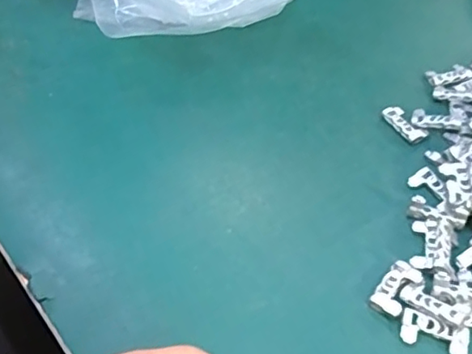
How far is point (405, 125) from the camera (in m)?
0.354
